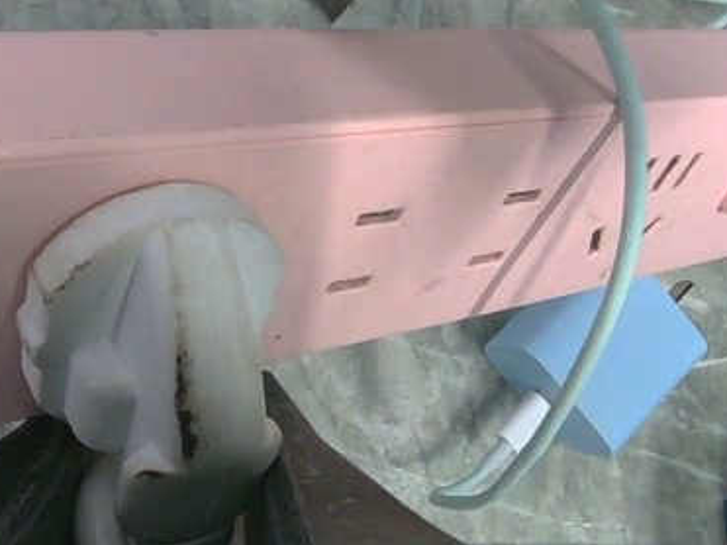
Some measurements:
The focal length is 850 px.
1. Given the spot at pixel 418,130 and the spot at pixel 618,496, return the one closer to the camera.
the spot at pixel 418,130
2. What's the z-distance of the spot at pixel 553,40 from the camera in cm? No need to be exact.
~14 centimetres
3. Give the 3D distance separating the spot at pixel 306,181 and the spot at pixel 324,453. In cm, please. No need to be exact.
~3 centimetres
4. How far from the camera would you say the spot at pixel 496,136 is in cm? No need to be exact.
~12 centimetres
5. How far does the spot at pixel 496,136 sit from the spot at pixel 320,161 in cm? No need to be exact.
~3 centimetres
